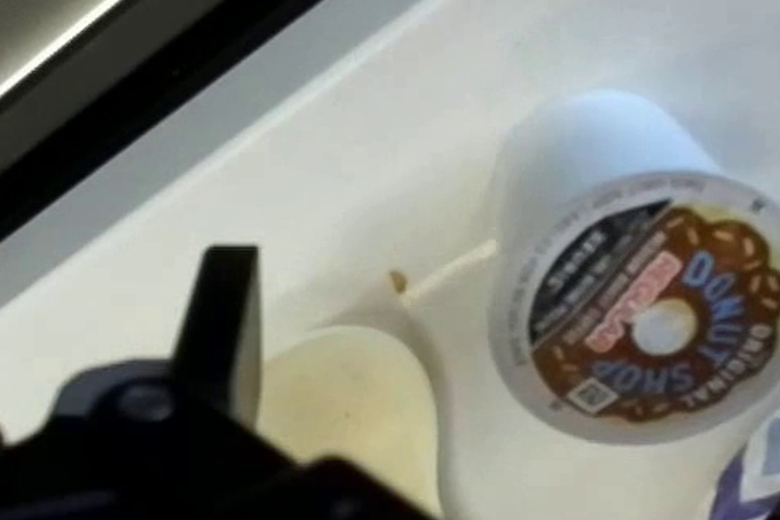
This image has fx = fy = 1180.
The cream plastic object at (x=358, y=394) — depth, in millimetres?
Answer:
229mm
